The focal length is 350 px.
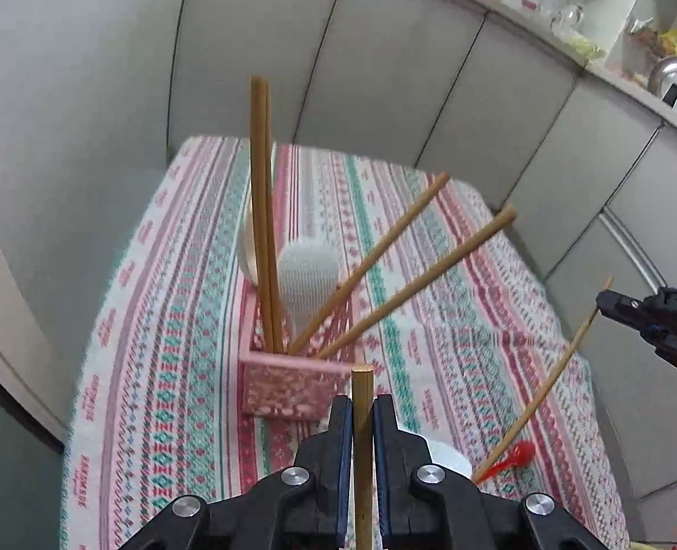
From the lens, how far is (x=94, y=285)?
61.2cm

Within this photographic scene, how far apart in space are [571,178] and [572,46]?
61.4 centimetres

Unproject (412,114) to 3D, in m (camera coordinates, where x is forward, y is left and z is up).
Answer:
(0.995, -0.218, 0.499)

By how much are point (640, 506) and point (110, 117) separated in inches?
58.10

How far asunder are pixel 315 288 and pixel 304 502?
0.187m

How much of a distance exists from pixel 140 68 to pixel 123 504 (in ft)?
2.685

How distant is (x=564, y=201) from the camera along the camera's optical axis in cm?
95.1

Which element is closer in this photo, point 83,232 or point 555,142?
point 83,232

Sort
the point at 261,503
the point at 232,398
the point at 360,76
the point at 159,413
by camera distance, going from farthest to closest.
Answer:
the point at 360,76 > the point at 232,398 > the point at 159,413 > the point at 261,503

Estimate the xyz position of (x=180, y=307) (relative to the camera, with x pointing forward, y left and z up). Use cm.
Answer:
(32.4, 15.7, -2.9)

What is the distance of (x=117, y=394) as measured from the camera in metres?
0.244

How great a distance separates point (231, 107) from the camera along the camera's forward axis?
36.60 inches

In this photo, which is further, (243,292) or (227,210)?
(227,210)

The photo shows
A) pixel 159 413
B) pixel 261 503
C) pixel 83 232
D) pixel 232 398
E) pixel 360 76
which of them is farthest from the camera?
pixel 360 76

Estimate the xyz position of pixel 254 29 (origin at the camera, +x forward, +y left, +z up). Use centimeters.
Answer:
(76.6, 23.5, 66.7)

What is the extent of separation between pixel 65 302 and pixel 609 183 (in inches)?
51.92

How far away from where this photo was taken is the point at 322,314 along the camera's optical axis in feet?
0.841

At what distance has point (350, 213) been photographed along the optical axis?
52.0 centimetres

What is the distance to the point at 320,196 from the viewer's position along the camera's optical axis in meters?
0.530

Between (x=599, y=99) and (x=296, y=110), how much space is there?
94.5 centimetres

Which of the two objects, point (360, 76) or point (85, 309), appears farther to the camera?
point (360, 76)

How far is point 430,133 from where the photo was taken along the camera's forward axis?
3.426 feet

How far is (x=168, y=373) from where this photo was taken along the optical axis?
274 mm
